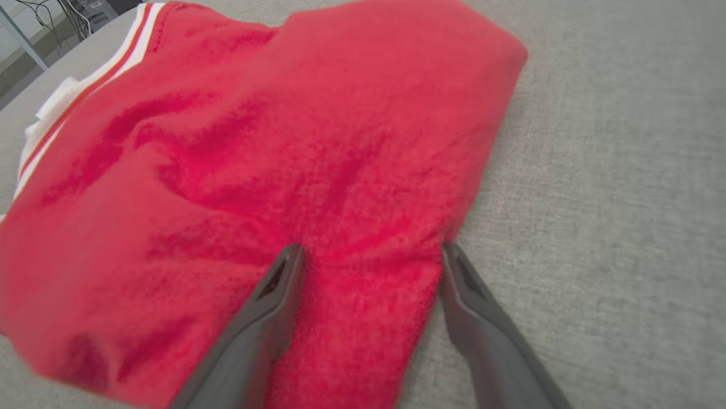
The depth of the spot at pixel (437,204) is 10 cm.
The depth of the spot at pixel (640,339) is 7 cm.
The depth of the spot at pixel (310,363) is 9 cm.
The depth of the spot at pixel (161,31) is 17 cm.
The depth of the spot at pixel (239,390) is 6 cm.
The depth of the spot at pixel (636,233) is 9 cm.
The spot at pixel (148,249) sits 10 cm from the camera.
The direct distance between the spot at pixel (161,31) and the spot at pixel (636,233) works out to 21 cm.
